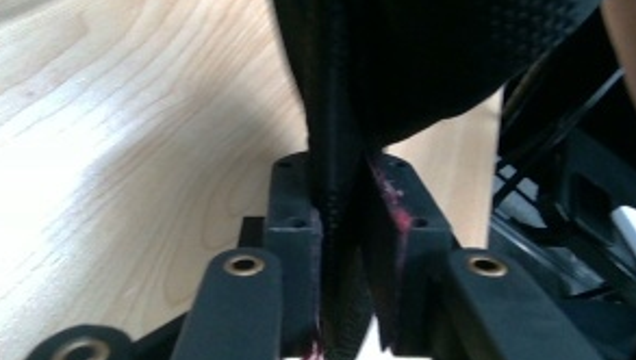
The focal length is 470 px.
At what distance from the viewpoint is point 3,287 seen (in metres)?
0.156

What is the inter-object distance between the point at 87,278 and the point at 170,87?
0.114m

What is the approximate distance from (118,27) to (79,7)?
2.2 cm

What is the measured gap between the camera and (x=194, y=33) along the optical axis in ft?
0.920

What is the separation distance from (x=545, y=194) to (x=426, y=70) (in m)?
0.839

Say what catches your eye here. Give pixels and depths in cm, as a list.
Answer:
- cloth (439, 3): 7.2 cm

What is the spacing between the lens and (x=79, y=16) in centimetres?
24.2

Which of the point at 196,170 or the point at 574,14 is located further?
the point at 196,170

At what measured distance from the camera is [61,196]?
0.184 meters

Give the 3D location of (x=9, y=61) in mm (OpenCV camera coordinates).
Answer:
(-142, -54, 206)

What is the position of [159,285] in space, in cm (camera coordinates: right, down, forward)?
(-6.3, 4.2, 18.5)

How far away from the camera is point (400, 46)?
3.19 inches

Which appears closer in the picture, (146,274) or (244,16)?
(146,274)

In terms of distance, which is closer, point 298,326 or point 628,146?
point 298,326

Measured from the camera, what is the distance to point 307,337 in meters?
0.081

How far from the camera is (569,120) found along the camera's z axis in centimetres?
84.4

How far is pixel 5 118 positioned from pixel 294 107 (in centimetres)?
15.4

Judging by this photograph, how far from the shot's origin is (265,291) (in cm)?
6.7
